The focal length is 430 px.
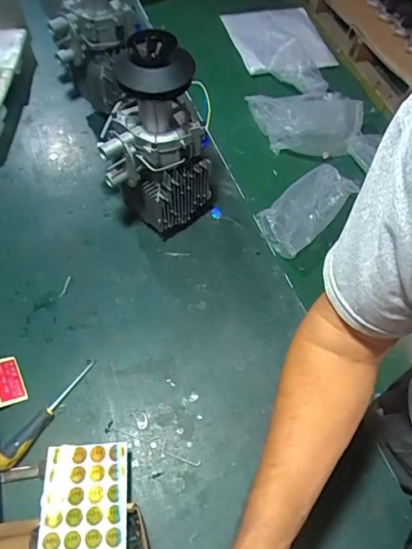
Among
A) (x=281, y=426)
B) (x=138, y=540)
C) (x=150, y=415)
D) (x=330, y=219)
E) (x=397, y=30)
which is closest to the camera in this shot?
(x=281, y=426)

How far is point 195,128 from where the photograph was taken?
642 millimetres

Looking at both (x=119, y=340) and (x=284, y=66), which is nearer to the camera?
(x=119, y=340)

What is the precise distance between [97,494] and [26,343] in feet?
0.91

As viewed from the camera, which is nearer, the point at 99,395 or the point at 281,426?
the point at 281,426

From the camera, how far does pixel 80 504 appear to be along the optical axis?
0.55m

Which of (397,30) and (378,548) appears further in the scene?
(397,30)

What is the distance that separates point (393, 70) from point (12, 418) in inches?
91.73

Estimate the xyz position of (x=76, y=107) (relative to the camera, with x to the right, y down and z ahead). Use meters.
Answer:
(-0.305, -0.393, 1.016)

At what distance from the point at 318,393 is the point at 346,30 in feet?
7.66

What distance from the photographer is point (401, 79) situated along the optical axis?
2207 millimetres

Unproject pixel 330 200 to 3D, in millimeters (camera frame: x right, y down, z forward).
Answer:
(503, -300, 1743)

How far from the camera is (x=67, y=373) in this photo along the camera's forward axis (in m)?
0.69

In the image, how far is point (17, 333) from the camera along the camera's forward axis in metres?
0.72

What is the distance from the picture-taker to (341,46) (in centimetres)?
219.2

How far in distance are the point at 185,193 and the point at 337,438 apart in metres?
0.47

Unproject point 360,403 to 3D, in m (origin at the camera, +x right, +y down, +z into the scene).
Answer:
(0.147, 0.122, 0.411)

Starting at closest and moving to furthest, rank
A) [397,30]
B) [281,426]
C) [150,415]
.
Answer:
1. [281,426]
2. [150,415]
3. [397,30]

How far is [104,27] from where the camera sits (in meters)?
0.80

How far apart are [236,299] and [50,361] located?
1.067 feet

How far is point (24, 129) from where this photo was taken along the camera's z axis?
0.99m

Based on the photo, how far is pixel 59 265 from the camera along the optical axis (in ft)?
2.56

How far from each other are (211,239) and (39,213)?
33.9cm
